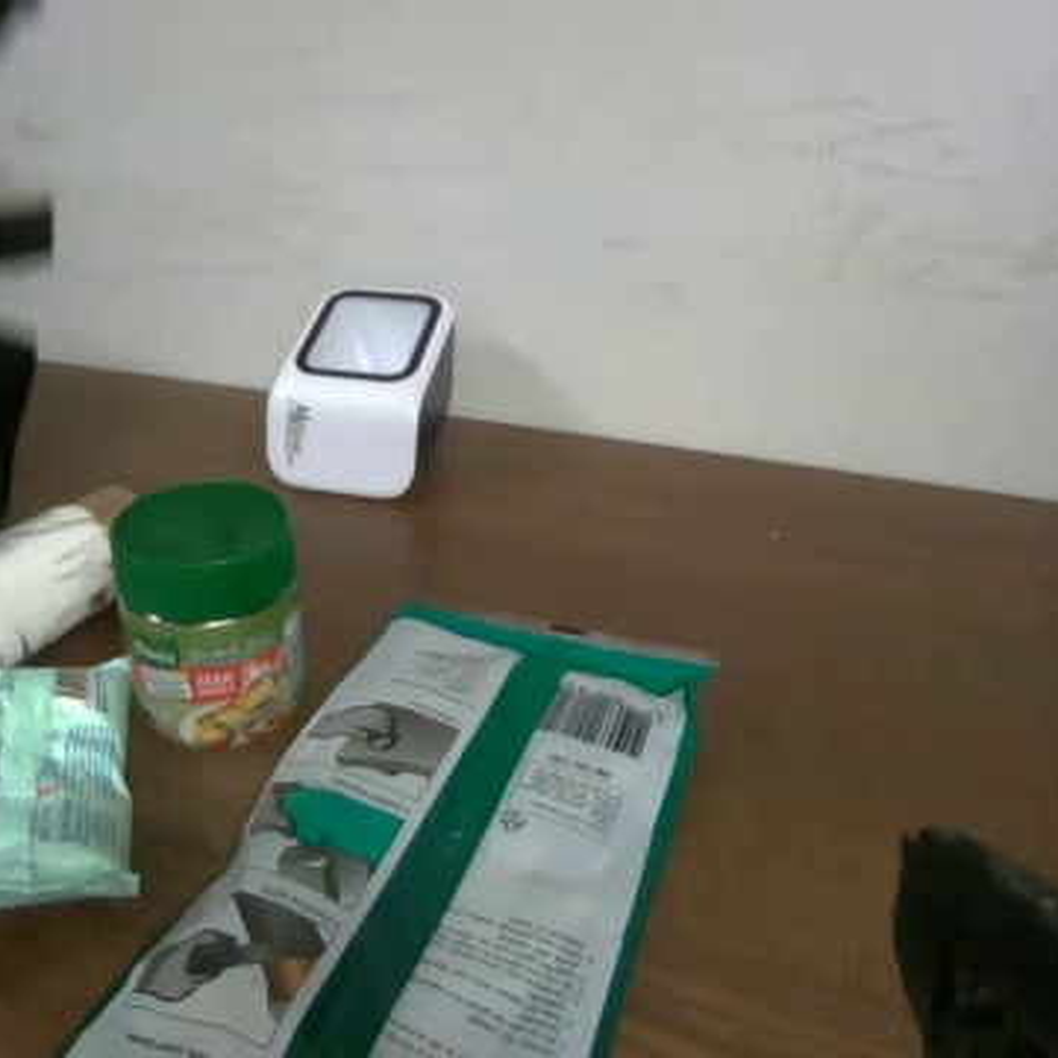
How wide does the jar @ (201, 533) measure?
6.1 centimeters

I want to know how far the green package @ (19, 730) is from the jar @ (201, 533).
9.1 centimeters

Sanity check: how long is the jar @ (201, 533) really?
9.8 centimeters

